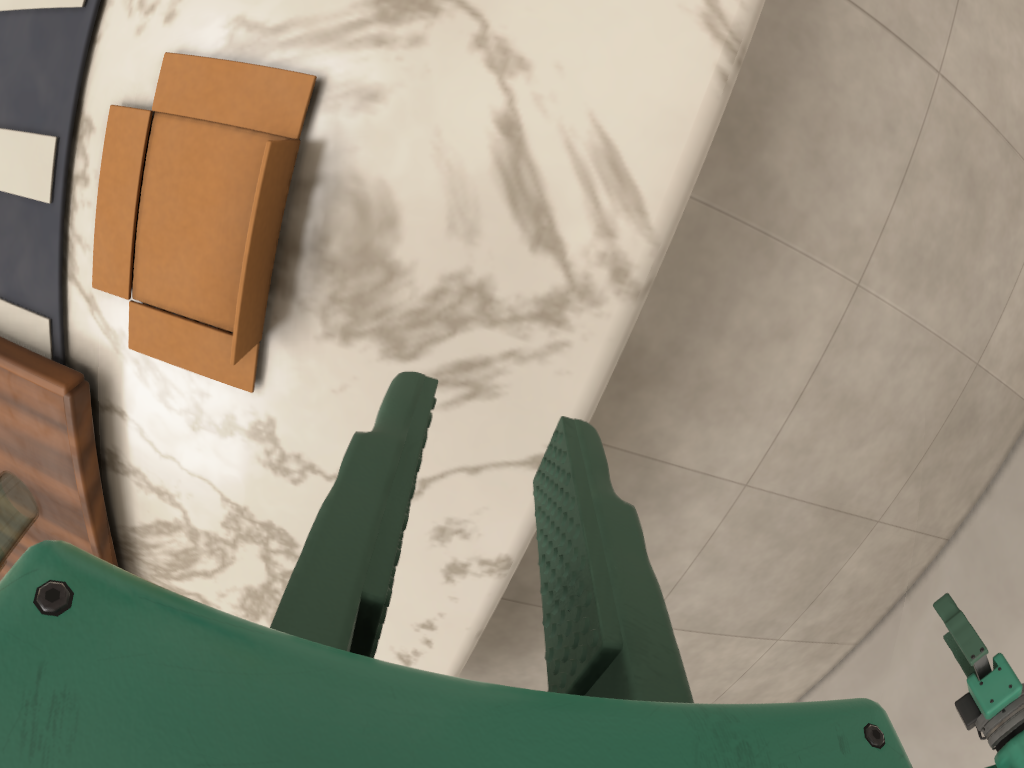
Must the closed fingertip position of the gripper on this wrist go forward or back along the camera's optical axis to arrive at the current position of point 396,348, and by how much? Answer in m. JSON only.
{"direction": "forward", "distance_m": 0.150}

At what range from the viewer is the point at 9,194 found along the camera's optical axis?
232 mm

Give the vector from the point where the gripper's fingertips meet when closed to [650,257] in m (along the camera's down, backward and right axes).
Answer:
(-0.076, -0.128, 0.082)

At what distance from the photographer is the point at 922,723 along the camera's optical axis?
122.1 centimetres

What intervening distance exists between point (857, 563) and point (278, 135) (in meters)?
1.95

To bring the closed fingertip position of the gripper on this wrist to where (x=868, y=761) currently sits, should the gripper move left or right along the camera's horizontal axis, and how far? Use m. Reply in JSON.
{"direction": "right", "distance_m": 0.050}

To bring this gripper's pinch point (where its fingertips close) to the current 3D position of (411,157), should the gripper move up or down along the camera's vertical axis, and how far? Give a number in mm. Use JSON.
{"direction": "up", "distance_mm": 123}

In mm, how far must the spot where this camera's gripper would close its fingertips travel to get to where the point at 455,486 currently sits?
204

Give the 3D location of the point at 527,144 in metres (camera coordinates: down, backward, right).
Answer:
(-0.121, -0.247, 0.008)

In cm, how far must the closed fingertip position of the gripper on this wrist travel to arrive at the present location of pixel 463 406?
16.8

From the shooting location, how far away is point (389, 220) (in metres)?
0.26

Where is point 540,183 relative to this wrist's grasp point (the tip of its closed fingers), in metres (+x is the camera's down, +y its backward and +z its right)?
(-0.109, -0.110, 0.021)

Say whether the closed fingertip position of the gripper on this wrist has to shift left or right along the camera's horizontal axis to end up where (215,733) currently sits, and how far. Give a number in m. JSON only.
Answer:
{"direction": "left", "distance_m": 0.017}

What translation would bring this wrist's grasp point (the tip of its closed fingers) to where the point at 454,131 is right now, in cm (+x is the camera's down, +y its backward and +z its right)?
(-13.4, -9.7, -2.3)

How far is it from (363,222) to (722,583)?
5.198 ft

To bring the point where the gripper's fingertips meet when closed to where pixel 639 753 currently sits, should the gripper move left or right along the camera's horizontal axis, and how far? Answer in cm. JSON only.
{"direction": "right", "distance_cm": 1.9}

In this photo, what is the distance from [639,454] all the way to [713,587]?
607 mm

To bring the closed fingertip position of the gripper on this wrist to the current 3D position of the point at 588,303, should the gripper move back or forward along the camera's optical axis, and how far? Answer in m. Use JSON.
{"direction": "forward", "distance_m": 0.138}

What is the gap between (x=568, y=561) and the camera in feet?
0.31

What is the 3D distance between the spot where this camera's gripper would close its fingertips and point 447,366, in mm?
159
